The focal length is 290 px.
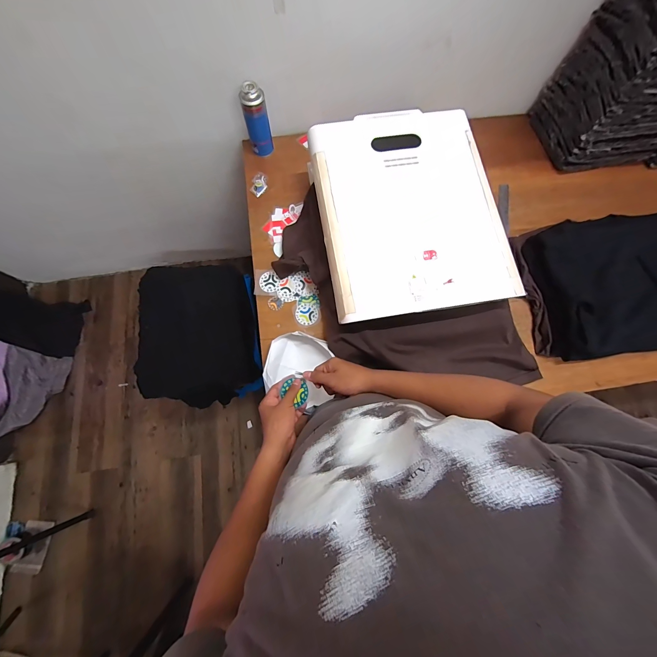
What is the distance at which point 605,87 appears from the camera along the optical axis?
72.0 centimetres

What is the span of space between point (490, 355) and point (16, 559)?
201.3 cm

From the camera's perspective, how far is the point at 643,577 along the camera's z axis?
0.152 metres

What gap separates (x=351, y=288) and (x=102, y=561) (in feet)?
5.412

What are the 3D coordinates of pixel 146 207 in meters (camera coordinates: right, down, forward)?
(-0.914, -0.606, 1.464)

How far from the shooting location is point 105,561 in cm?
127.5

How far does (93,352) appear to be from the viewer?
1507 mm

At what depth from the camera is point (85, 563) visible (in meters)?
1.269

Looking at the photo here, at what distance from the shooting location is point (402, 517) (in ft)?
0.741

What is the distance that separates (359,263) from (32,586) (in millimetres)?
1894

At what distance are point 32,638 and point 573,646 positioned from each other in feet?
6.611

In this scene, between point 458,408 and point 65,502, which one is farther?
point 65,502

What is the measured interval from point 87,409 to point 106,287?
0.656 meters

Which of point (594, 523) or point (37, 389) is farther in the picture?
point (37, 389)

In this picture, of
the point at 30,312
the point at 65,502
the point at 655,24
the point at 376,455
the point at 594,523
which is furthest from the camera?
the point at 30,312

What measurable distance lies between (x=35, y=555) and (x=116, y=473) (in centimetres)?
42.2

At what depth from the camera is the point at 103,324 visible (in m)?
1.573

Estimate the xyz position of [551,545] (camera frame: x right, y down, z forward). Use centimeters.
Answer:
(13.2, 12.9, 17.3)

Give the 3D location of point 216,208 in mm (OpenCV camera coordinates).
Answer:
(-603, -648, 1570)

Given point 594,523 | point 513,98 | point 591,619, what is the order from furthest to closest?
point 513,98 > point 594,523 > point 591,619

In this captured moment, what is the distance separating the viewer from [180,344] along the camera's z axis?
962 millimetres

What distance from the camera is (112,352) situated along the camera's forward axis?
150.6 centimetres

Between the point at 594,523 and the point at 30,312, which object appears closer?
the point at 594,523
